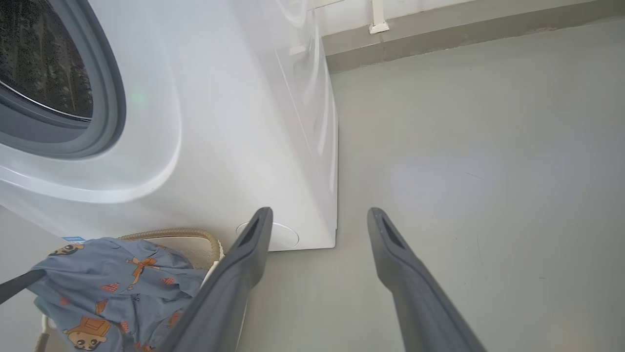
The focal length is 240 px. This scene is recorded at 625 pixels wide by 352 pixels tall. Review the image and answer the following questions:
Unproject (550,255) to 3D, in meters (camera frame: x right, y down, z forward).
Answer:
(0.307, 0.104, 0.301)

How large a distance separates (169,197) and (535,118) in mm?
685

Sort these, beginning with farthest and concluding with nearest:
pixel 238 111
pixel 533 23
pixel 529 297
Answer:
pixel 533 23
pixel 529 297
pixel 238 111

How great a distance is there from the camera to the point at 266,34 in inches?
8.07

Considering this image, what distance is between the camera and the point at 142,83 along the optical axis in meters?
0.219

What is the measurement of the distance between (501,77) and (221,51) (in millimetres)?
727

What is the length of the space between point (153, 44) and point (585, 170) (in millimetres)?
605

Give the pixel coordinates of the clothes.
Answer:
(112, 288)

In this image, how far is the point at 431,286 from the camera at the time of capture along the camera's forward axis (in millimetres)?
65

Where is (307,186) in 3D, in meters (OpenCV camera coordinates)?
(-0.008, 0.013, 0.283)

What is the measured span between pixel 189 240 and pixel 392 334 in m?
0.309

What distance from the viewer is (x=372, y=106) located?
66.6 cm

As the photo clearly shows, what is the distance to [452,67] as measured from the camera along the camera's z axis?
0.715 m

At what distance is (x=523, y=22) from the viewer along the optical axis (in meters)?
0.715

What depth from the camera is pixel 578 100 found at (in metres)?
0.477

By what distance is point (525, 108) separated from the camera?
50.5 centimetres

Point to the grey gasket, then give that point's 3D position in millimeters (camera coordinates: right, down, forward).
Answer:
(110, 98), at (-207, -79, 232)

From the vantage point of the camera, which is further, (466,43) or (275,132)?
(466,43)

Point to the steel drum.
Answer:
(44,58)

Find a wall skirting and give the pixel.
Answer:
(464,29)

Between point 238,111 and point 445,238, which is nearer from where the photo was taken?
point 238,111
